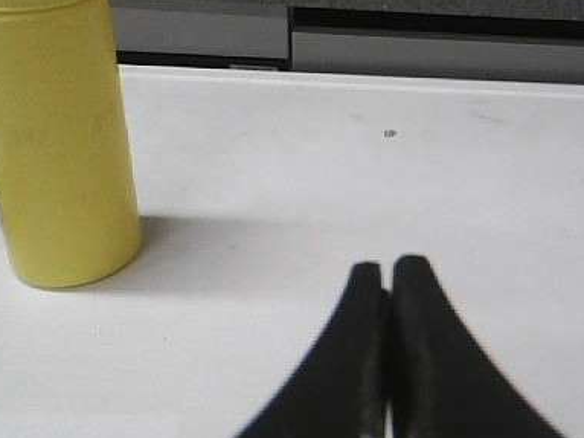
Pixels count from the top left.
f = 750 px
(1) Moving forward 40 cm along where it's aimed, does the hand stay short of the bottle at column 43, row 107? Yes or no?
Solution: No
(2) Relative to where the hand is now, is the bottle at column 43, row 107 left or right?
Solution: The answer is left.
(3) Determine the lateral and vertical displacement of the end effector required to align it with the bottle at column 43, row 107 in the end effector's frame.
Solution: It's 14.8 cm to the left and 3.8 cm down.
